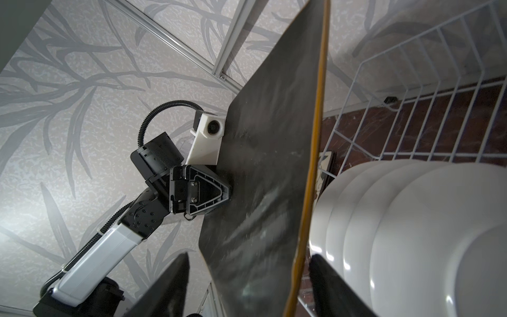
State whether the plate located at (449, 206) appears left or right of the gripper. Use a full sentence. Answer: In the photo, the plate located at (449, 206) is found to the right of the gripper.
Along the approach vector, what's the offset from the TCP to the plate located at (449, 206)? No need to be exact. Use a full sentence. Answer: Only counting the approach direction, the plate located at (449, 206) is forward of the fingertip plane by 2 inches.
